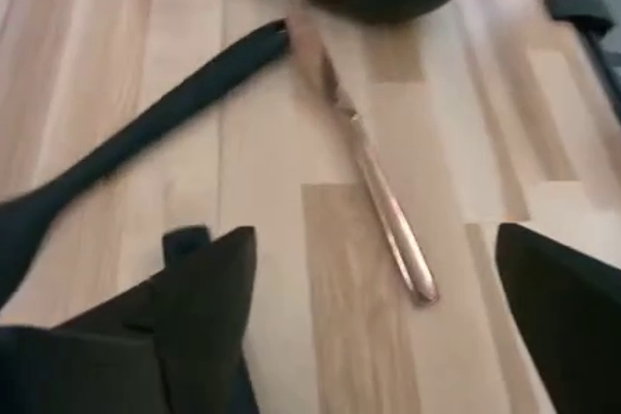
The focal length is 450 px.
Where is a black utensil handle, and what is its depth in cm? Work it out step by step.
Location: (263, 46)
Edges: (45, 196), (285, 30)
Apparent size = √((285 − 45)² + (196 − 30)²) = 292 px
Physical size ≈ 16.5 cm
Depth = focal length × physical size / apparent size = 450 × 16.5 / 292 = 25.4 cm
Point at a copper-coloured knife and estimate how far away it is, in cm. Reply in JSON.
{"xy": [309, 50], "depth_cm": 29.7}
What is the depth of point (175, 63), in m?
0.274
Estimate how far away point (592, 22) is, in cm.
37.0
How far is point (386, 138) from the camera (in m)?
0.277
